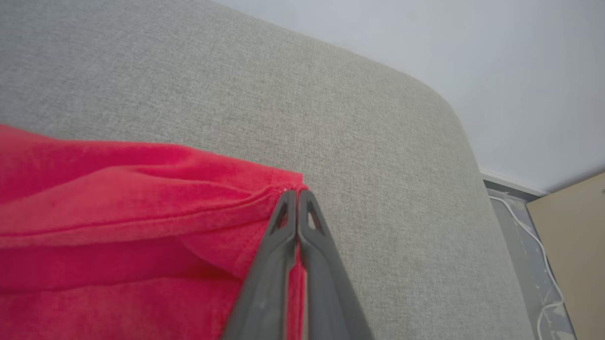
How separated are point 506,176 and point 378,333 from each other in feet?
2.646

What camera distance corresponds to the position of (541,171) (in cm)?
66.6

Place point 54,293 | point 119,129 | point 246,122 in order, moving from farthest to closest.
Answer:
point 246,122
point 119,129
point 54,293

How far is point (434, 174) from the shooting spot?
0.212 metres

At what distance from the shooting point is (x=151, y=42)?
16.8 cm

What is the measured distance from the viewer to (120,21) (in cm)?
16.9

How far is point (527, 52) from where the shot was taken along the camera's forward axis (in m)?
0.392

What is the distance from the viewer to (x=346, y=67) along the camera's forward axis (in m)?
0.250

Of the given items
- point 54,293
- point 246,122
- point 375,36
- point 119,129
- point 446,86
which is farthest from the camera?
point 446,86

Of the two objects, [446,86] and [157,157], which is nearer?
[157,157]

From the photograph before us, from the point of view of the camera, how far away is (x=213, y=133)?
14.6cm

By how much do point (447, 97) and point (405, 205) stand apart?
41.8 centimetres

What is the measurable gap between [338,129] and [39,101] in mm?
177

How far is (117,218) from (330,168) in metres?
0.119

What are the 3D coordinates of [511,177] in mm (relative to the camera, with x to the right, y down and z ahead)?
(622, 21, 700)

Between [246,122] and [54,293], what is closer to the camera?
[54,293]

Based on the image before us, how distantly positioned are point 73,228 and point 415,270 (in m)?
0.173

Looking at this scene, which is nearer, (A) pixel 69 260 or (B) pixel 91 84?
(A) pixel 69 260

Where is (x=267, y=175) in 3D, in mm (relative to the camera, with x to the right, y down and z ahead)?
(-17, 3, 118)

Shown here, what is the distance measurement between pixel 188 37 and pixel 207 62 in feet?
0.101

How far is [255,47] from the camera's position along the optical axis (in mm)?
209

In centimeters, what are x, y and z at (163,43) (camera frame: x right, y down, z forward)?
(-9.9, -9.0, 17.1)

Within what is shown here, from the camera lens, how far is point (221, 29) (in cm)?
20.6
